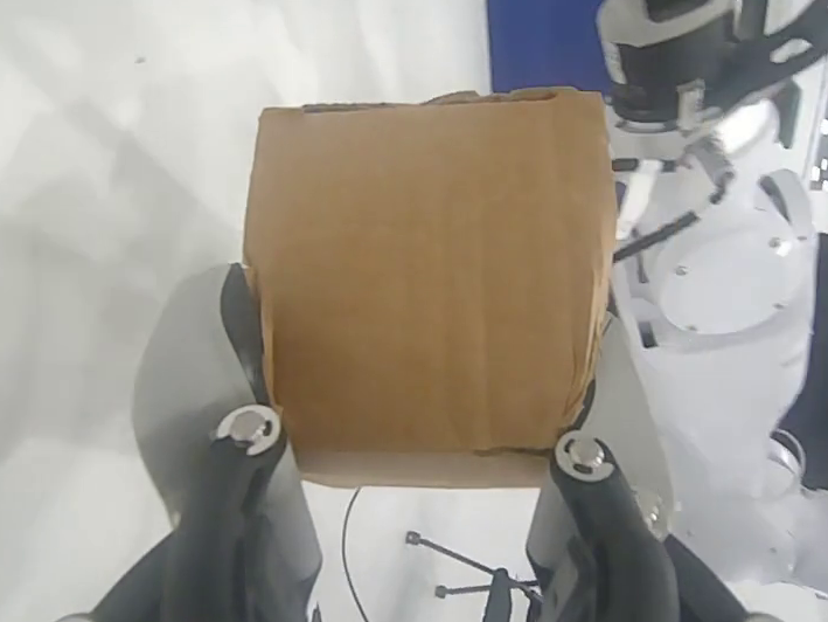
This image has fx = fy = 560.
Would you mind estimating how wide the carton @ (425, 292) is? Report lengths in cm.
7.4 centimeters

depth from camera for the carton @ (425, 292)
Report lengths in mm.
113 millimeters

